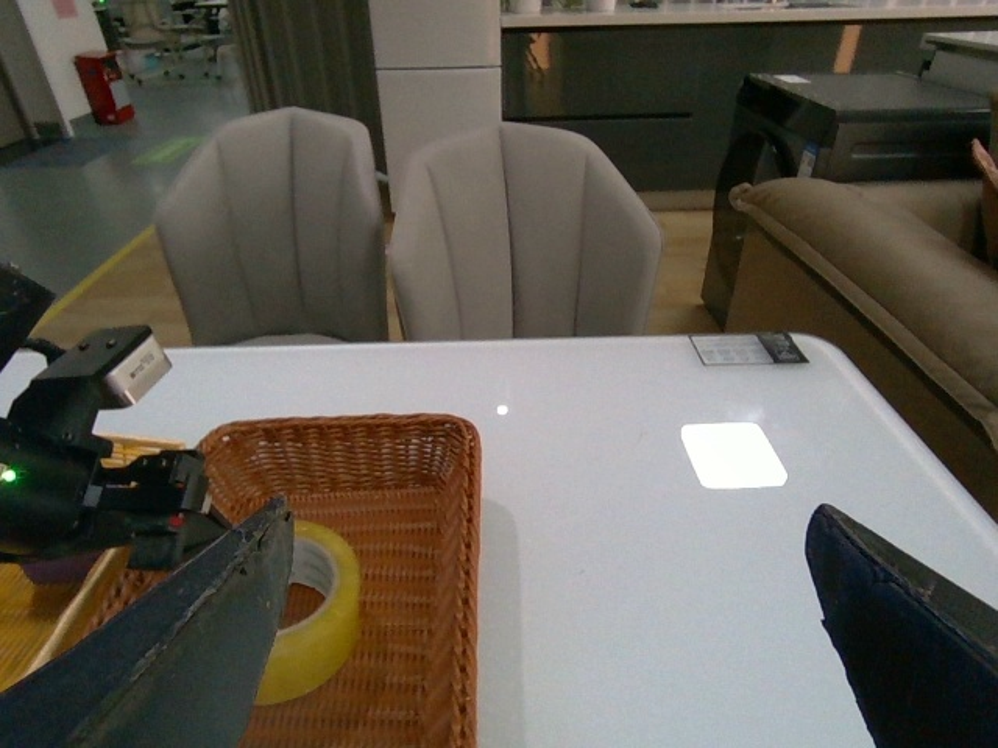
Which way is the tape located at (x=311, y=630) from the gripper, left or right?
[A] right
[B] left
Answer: B
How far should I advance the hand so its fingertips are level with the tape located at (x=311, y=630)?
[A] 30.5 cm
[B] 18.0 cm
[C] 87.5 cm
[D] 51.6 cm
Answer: B
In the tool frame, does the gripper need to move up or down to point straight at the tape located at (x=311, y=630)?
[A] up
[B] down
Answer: B
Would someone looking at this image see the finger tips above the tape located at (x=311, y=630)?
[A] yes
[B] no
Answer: A
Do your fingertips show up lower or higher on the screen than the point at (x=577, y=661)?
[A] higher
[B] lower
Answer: A
